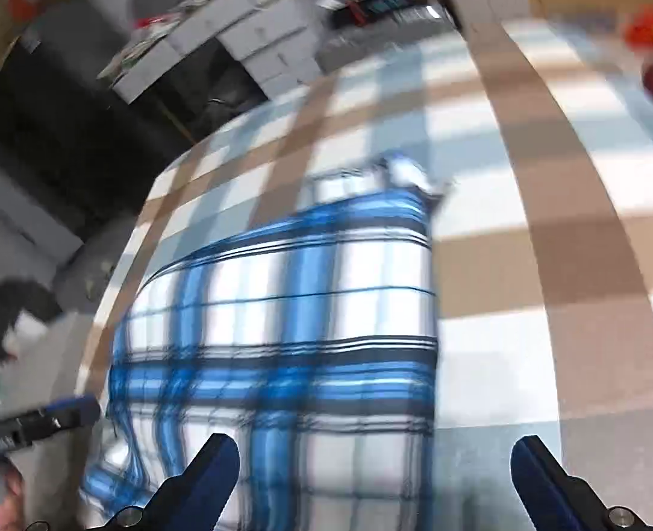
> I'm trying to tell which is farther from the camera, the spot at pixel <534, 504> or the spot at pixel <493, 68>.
the spot at pixel <493, 68>
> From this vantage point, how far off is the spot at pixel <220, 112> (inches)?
approx. 64.0 inches
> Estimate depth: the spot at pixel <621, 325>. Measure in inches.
approx. 6.1 inches
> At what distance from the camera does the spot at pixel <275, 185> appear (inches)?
approx. 15.8 inches
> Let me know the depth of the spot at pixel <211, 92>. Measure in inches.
approx. 63.4 inches
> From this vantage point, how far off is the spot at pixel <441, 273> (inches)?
approx. 9.2 inches
